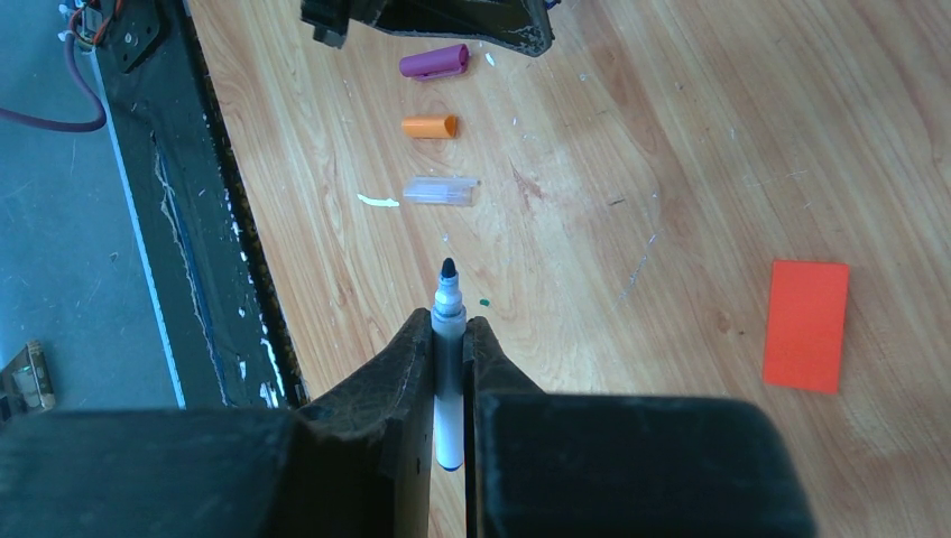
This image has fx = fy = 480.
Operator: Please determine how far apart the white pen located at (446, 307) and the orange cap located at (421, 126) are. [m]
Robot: 0.179m
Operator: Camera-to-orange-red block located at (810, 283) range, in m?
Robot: 0.184m
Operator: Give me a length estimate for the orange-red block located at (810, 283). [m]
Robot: 0.049m
